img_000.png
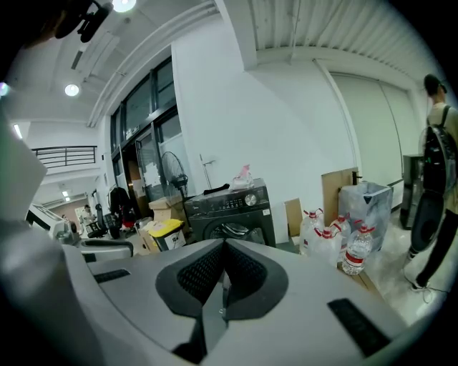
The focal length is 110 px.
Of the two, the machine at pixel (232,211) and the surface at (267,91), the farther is the surface at (267,91).
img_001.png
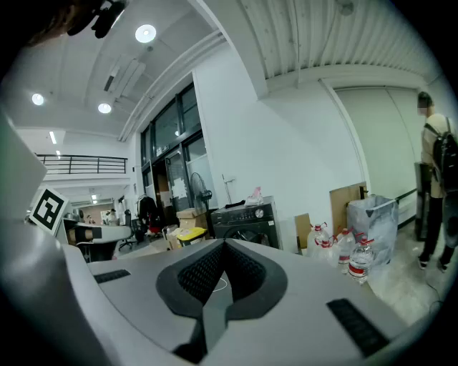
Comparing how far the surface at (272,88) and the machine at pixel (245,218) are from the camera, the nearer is the machine at pixel (245,218).
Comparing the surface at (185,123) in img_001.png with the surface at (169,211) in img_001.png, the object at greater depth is the surface at (169,211) in img_001.png.
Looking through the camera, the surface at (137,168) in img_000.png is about 2.71 m away.
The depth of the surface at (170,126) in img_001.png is 3.06 m.
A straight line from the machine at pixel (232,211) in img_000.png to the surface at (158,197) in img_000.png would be 2.31 m long.
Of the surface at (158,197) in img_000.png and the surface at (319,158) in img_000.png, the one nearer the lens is the surface at (319,158) in img_000.png.
